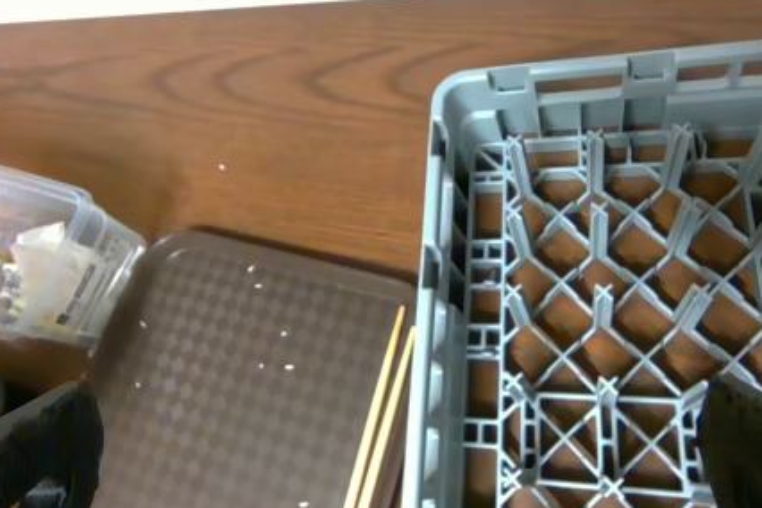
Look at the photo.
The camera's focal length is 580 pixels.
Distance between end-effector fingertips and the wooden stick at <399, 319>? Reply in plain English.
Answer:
36.8 cm, roughly.
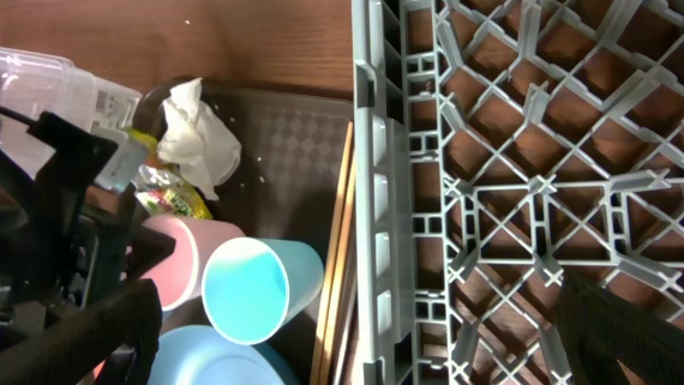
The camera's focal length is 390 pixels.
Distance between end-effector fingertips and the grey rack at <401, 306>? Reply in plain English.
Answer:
20.6 cm, roughly.
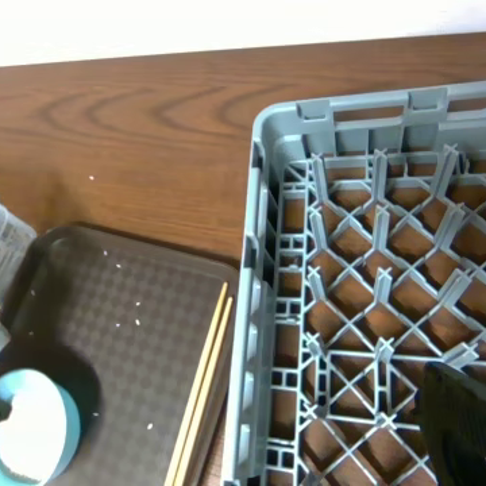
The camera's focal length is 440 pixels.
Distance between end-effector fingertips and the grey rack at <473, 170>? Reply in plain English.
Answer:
43.2 cm, roughly.
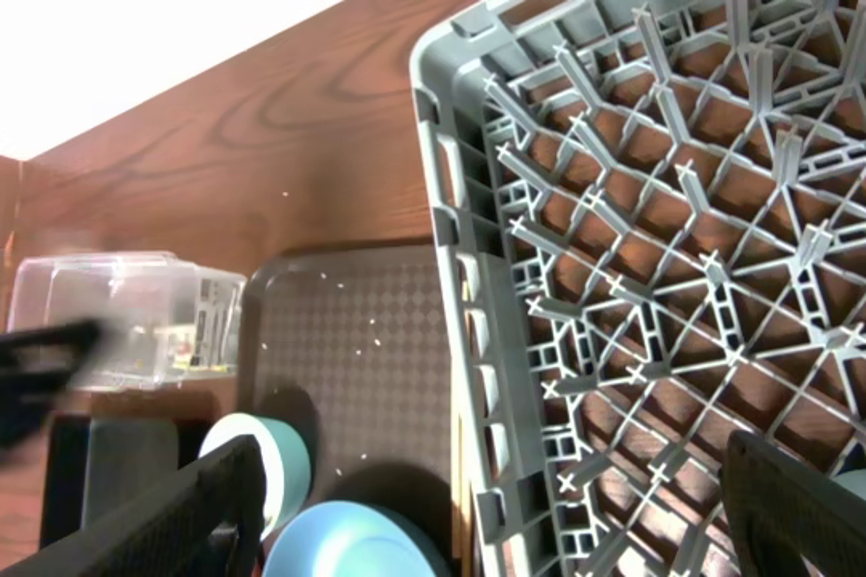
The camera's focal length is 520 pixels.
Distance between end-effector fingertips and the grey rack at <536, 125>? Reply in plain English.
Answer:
36.3 cm, roughly.
